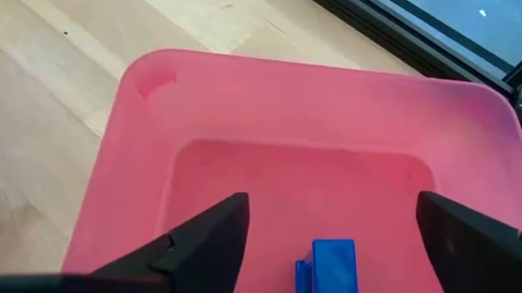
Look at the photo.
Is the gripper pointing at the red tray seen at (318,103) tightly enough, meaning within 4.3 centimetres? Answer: yep
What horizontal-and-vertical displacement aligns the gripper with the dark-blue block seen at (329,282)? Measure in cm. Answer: 0.3 centimetres left / 2.8 centimetres down
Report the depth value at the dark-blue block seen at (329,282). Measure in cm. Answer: 11.4 centimetres
